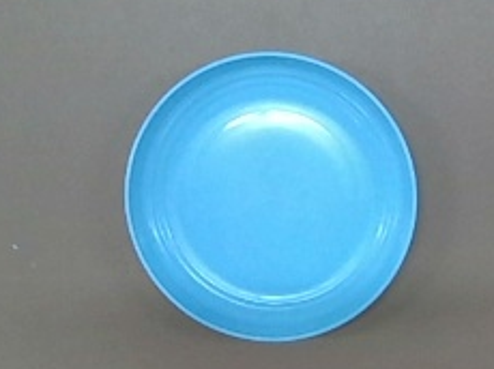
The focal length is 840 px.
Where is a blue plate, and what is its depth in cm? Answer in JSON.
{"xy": [269, 198], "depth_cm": 58.0}
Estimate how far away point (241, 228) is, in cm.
58.3
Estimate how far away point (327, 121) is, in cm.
57.1
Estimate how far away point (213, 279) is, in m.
0.59
